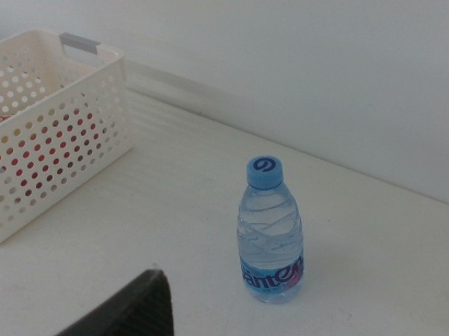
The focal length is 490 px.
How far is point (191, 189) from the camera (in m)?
0.652
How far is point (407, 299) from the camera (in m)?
0.530
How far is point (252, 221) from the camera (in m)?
0.441
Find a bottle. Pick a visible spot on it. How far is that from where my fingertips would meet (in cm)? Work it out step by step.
Where the fingertips would meet: at (322, 306), depth ≈ 11.9 cm
Bottle: at (269, 228), depth ≈ 44.2 cm
Forward = object depth − fingertip depth = 44.2 − 11.9 = 32.3 cm
Right of the fingertips ≈ -2.9 cm
Down from the fingertips ≈ 1.6 cm
Straight-line distance = √(forward² + right² + down²) = √(32.3² + (-2.9)² + 1.6²) = 32.5 cm
